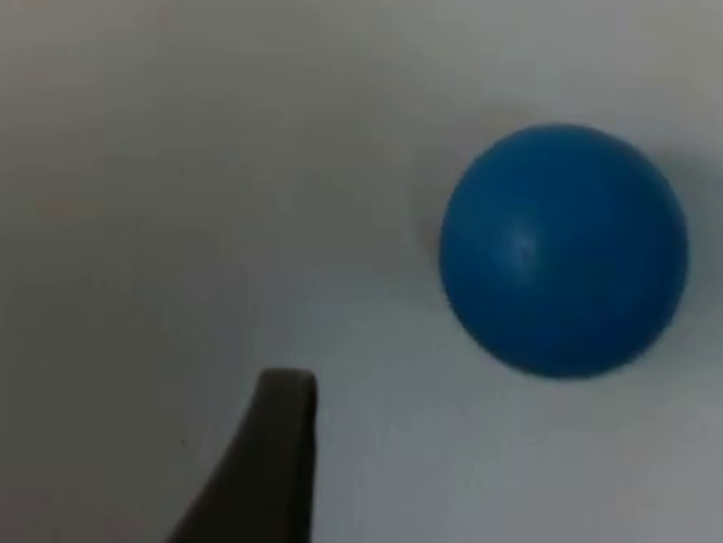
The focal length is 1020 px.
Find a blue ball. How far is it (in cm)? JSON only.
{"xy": [564, 256], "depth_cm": 17.1}
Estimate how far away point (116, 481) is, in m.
0.21
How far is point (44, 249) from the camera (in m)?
0.20
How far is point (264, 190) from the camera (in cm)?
20.6
